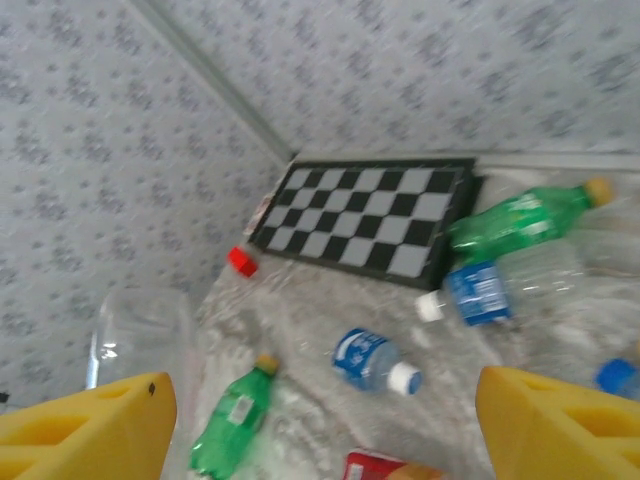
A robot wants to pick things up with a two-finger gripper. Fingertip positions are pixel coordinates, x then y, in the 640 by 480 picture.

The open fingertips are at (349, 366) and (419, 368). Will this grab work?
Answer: No

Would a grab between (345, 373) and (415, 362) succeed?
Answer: No

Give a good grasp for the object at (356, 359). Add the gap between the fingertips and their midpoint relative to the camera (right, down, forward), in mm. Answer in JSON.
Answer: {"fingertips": [[354, 395], [386, 331]], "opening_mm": 80, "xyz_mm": [56, 138, 441]}

